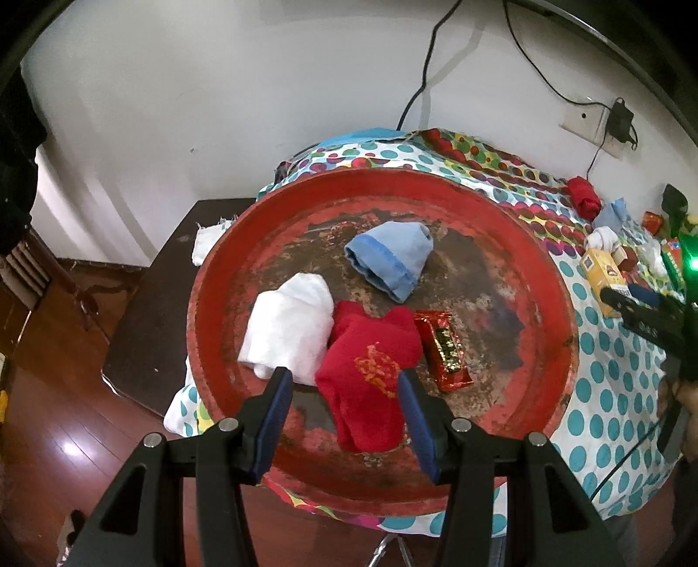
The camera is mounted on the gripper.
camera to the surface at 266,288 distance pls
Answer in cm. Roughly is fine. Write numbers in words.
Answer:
twenty-four centimetres
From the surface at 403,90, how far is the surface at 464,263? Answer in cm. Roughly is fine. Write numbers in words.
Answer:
thirty-one centimetres
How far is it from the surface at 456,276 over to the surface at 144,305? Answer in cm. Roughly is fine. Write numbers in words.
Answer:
fifty-two centimetres
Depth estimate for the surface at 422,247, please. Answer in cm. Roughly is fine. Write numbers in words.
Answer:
twenty-one centimetres
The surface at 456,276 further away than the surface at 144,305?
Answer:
no
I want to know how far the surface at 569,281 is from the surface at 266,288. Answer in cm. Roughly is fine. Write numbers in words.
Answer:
thirty-three centimetres
